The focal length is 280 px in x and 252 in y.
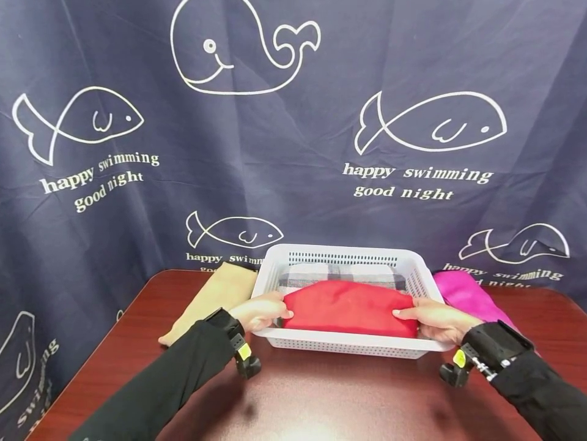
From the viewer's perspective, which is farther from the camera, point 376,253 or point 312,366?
point 376,253

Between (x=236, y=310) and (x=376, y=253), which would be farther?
(x=376, y=253)

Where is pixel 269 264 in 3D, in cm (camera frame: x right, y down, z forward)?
(-5.3, 10.8, 63.6)

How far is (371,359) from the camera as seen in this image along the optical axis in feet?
1.780

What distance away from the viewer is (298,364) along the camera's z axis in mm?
530

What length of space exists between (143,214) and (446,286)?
0.715 m

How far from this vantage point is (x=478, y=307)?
573 millimetres

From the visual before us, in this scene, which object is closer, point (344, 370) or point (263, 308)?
point (263, 308)

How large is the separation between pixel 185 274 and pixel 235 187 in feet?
1.241

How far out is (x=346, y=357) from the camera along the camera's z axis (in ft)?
1.794

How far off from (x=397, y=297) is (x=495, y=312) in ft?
0.737

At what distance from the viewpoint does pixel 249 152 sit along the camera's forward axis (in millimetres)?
543

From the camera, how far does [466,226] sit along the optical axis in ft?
1.975

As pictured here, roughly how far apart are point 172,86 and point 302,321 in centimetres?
50.3

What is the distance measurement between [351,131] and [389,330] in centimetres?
38.2

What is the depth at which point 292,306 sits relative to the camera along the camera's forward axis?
0.515 m

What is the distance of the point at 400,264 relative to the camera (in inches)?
25.95

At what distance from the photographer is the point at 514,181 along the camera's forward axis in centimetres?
50.7

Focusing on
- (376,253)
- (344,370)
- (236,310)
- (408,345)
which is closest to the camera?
(236,310)

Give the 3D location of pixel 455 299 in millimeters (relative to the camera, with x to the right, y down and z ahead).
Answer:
(336, 181, 593)

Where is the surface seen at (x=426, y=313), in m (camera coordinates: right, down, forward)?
(0.207, 0.160, 0.443)

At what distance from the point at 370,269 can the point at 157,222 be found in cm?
51.3

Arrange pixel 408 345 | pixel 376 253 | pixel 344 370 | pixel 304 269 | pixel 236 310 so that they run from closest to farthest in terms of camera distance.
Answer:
pixel 236 310 → pixel 408 345 → pixel 344 370 → pixel 304 269 → pixel 376 253
